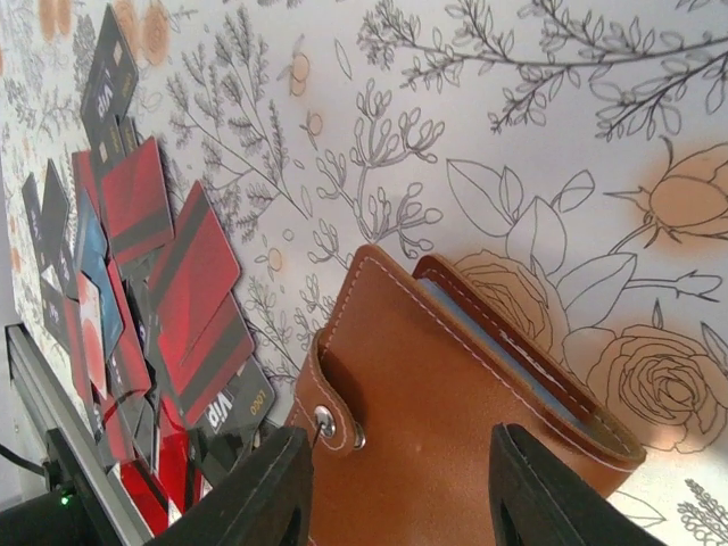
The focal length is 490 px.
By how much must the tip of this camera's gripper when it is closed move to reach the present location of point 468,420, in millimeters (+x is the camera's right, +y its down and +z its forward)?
(15, -2, 13)

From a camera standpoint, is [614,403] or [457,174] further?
[457,174]

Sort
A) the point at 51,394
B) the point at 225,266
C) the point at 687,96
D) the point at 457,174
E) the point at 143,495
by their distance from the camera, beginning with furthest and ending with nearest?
the point at 51,394
the point at 143,495
the point at 225,266
the point at 457,174
the point at 687,96

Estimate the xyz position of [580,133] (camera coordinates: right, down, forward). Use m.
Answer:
(0.046, -0.030, 0.101)

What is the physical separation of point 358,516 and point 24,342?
63.4cm

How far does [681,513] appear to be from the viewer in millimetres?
95

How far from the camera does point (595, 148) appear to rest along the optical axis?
0.099m

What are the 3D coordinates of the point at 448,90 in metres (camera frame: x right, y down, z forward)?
(0.022, -0.047, 0.125)

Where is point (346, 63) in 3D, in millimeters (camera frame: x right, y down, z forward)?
(-5, -64, 150)

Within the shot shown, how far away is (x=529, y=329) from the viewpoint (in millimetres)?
116

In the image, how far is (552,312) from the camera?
0.111 metres

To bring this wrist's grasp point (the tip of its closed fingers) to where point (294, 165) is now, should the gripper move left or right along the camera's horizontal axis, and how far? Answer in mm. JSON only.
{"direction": "left", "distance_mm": 33}

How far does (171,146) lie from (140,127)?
0.126ft

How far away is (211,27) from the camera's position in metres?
0.205

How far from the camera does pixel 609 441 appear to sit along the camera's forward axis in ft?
0.320

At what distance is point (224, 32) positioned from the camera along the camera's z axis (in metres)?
0.197

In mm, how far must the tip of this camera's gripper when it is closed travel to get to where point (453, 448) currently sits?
22

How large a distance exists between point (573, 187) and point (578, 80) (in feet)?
0.073

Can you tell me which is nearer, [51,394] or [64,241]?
[64,241]

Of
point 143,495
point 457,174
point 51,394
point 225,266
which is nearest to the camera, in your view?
point 457,174

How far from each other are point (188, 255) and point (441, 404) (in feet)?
0.561

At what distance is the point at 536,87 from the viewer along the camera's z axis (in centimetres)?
10.7

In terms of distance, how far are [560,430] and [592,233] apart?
42mm

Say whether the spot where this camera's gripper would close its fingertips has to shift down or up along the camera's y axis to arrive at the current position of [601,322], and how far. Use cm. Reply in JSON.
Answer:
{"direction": "up", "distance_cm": 2.4}

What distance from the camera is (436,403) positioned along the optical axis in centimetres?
11.2

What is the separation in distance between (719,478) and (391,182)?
10.5 centimetres

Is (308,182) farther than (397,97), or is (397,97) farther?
(308,182)
